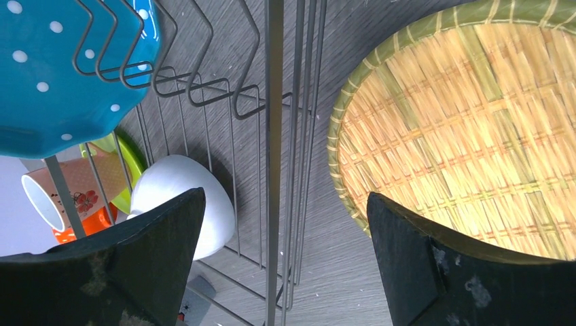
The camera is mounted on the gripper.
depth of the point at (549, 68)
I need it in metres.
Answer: 0.141 m
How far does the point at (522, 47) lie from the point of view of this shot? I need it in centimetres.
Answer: 14.2 cm
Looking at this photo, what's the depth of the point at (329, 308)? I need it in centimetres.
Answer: 33.4 cm
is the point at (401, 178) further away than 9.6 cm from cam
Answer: yes
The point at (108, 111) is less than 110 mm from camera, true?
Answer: no
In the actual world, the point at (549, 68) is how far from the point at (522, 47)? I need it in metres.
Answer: 0.016 m
